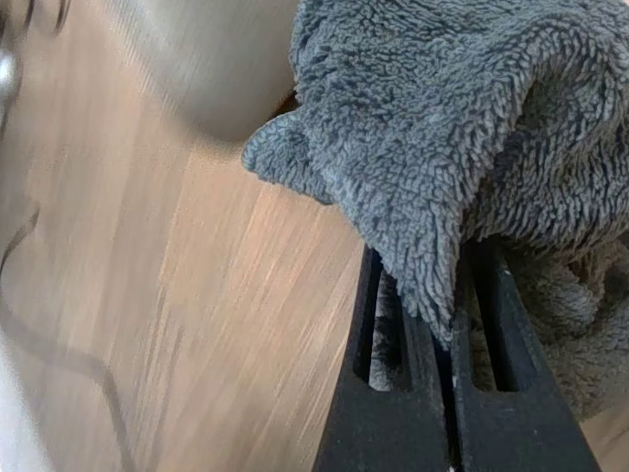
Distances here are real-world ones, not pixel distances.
The Euclidean distance from the spot at (10, 295) to the spot at (10, 182) measures 9.7 inches.
The Euclidean distance from the spot at (172, 328) to the spot at (127, 414) measures 8.9 inches.
The Euclidean distance from the spot at (9, 173) to the spot at (210, 463) measures 33.4 inches.
The camera is separated from the spot at (127, 414) by 32.8 inches.
The distance from the camera to the spot at (10, 182) is 47.8 inches.
Of the spot at (210, 463) and the spot at (87, 239), the lower depth value goes to the spot at (210, 463).
The depth at the spot at (10, 295) is 50.1 inches.
From the lens, the spot at (172, 328) is about 27.1 inches away.
